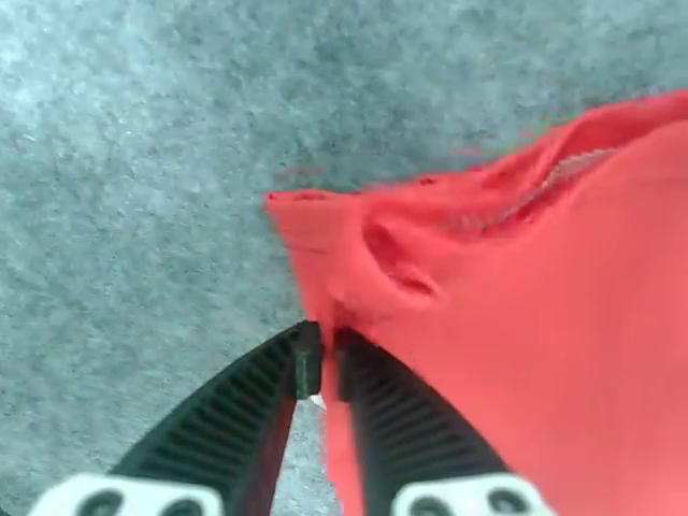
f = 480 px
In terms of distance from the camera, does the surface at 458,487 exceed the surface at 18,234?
no
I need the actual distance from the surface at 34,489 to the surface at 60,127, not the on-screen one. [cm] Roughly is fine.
18 cm
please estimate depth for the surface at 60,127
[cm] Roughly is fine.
14 cm
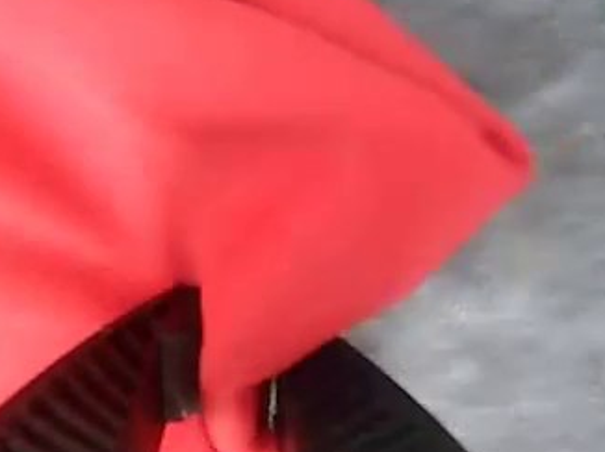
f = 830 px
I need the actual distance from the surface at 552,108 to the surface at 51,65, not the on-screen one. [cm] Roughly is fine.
6 cm
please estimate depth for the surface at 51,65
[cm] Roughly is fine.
10 cm
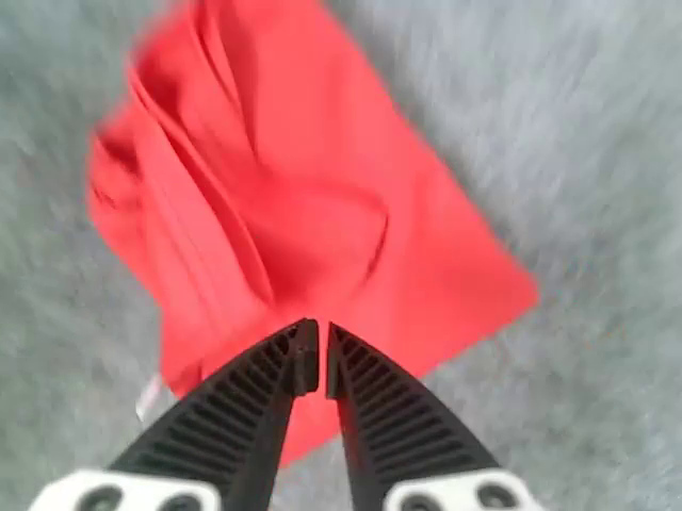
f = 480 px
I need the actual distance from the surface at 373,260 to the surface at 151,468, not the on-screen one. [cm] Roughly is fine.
15 cm
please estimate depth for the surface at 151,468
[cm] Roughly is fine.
8 cm
